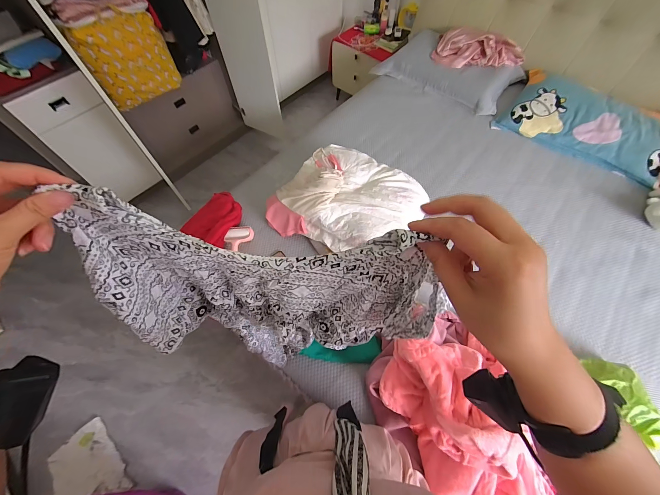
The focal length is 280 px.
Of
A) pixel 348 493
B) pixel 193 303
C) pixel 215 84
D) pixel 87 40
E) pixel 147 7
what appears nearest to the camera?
pixel 348 493

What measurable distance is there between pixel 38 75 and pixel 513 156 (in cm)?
210.0

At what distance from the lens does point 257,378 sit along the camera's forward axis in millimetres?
1294

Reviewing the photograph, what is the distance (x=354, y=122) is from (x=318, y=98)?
108.1cm

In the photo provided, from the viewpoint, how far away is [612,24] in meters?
1.247

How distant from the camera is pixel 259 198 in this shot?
116.8 centimetres

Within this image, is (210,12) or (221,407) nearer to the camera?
(221,407)

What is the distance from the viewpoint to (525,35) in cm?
143.0

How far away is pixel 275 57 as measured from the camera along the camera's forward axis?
1.934m

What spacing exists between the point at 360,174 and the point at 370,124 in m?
0.526

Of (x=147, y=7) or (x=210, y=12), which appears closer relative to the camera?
(x=147, y=7)

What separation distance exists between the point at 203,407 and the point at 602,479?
4.594 feet

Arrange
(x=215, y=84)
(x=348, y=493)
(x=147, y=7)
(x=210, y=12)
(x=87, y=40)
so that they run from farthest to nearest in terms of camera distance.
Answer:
(x=215, y=84), (x=210, y=12), (x=147, y=7), (x=87, y=40), (x=348, y=493)

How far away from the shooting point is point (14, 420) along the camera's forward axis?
23.0 centimetres

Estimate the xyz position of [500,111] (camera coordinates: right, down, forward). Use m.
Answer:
(0.879, -0.703, 1.434)

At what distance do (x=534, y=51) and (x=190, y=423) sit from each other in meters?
2.472

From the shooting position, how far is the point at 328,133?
4.470 feet

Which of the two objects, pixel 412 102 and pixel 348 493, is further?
pixel 412 102

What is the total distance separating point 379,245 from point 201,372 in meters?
1.374

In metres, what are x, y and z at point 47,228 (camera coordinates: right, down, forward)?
(-0.237, -0.016, 0.233)

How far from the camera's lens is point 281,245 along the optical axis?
1.082m

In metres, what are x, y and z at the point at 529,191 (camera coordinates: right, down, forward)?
(0.904, -0.254, 1.262)

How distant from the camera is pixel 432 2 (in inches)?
61.66
